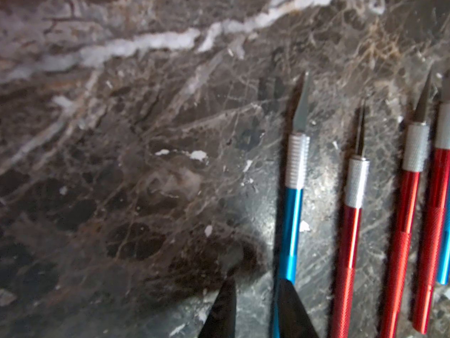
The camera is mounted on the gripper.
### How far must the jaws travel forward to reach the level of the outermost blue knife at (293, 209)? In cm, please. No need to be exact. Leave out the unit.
2

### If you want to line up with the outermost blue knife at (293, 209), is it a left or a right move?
right

